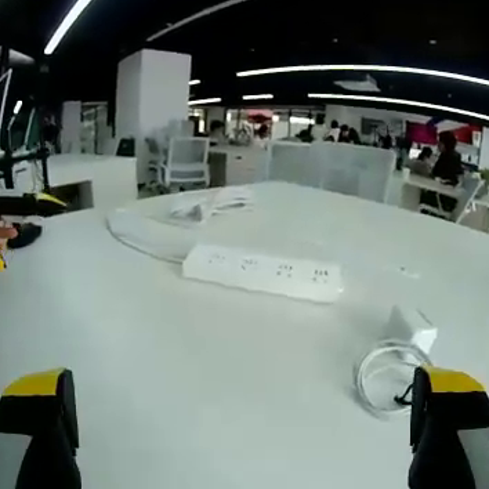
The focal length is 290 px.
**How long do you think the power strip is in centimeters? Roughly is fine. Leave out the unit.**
20

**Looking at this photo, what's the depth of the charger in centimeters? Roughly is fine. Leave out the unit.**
23

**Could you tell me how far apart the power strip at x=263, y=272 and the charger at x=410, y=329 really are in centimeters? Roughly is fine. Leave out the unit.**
18

